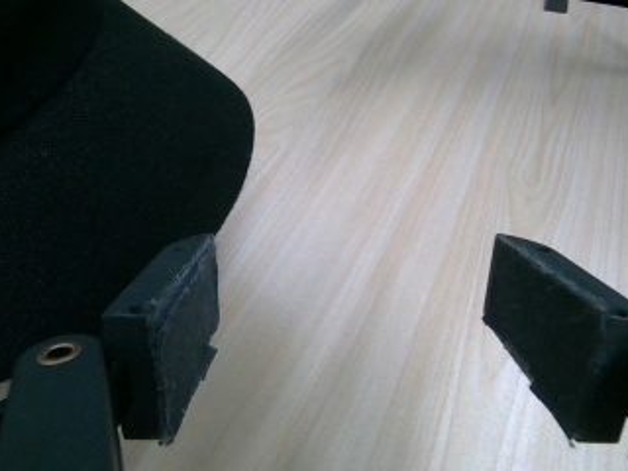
Which sits in front relative to the camera, the point at x=305, y=161 or the point at x=564, y=340? the point at x=564, y=340
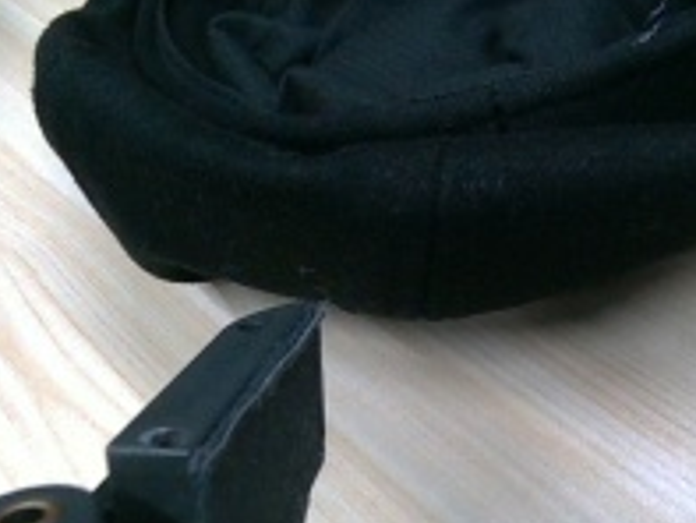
Which sits in front relative to the camera, the point at x=40, y=333 or the point at x=404, y=489? the point at x=404, y=489
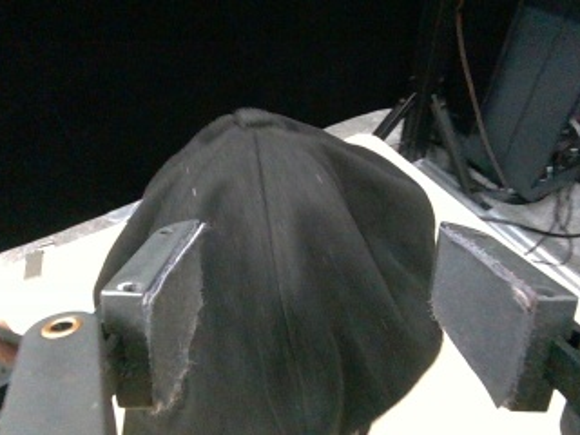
Which sits in front relative to the camera, the point at x=96, y=49 or the point at x=341, y=22? the point at x=96, y=49
